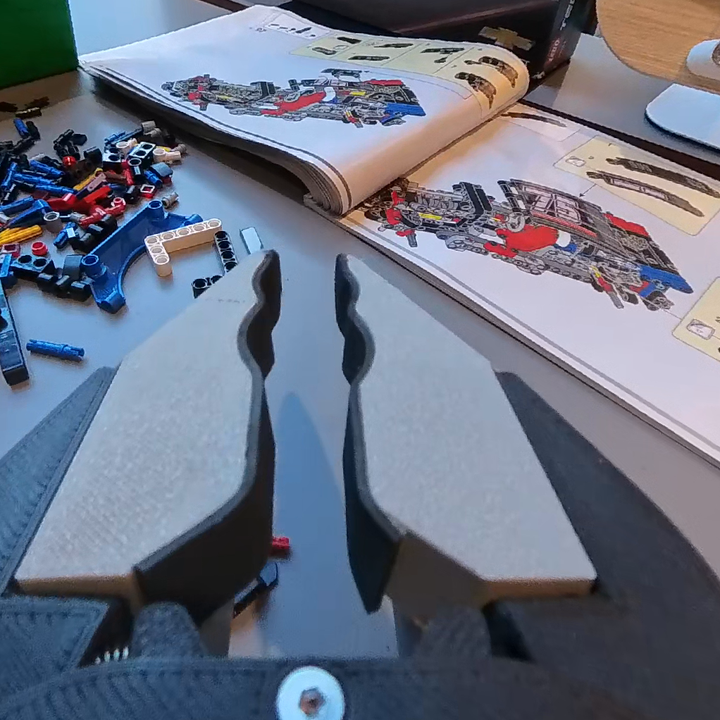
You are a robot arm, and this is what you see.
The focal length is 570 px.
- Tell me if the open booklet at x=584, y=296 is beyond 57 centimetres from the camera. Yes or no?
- No
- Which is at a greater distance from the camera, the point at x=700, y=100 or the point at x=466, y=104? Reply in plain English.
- I'd go with the point at x=700, y=100.
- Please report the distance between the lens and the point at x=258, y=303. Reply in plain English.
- Looks like 11.1 centimetres.
